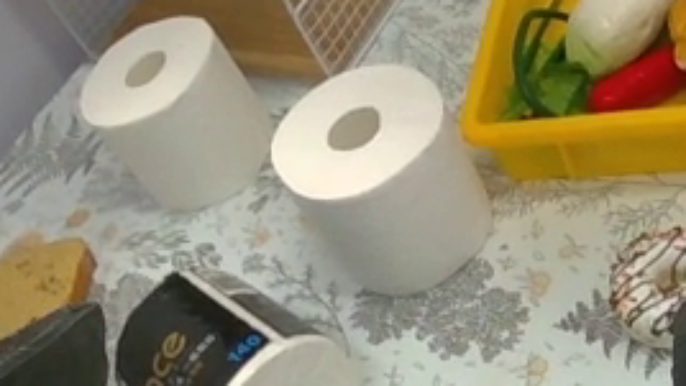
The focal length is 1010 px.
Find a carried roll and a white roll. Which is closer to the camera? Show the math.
Carried roll: pixel (236, 379), depth: about 51.7 cm
White roll: pixel (374, 162), depth: about 57.7 cm
Compare the depths: 51.7 < 57.7
Closer: carried roll
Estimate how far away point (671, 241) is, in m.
0.55
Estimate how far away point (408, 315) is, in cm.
62.9
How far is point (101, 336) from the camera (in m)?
0.15
